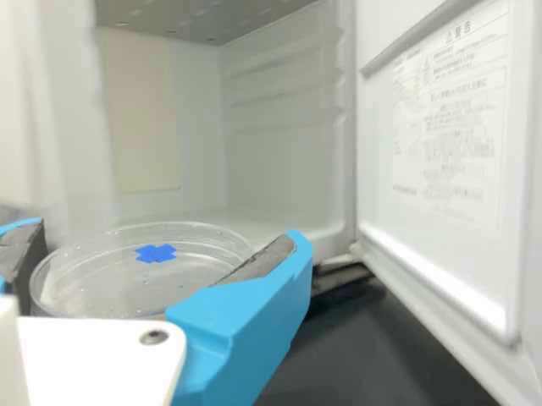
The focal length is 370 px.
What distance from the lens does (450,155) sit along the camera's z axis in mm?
248

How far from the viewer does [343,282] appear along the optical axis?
0.40m

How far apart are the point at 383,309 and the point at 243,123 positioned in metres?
0.35

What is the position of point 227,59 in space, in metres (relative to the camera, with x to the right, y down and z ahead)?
(-0.074, -0.226, 0.583)

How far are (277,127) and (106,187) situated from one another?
29.7 centimetres

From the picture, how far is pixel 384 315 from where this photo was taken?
1.224ft

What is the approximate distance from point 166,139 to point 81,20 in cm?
32.6

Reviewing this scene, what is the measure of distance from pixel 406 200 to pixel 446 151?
0.07 m

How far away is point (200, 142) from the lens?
60.6cm

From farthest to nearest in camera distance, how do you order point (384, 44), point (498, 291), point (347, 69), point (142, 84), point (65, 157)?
1. point (142, 84)
2. point (347, 69)
3. point (384, 44)
4. point (65, 157)
5. point (498, 291)

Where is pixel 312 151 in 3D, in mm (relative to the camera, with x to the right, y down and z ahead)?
(50, -66, 478)

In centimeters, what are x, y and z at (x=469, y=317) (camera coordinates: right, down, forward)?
(12.0, 7.1, 22.9)

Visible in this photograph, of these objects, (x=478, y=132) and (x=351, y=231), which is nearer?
(x=478, y=132)

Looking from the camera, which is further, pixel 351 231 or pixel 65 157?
pixel 351 231

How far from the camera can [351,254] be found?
1.518 ft

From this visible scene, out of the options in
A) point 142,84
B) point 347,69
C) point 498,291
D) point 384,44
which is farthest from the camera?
point 142,84

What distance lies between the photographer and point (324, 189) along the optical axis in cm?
46.9

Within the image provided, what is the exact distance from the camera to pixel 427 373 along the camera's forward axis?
0.28m

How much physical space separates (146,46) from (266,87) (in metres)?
0.18

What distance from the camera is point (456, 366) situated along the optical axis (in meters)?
0.29

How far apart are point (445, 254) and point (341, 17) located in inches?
11.05

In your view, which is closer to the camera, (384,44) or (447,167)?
(447,167)

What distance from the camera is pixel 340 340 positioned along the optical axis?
1.076ft
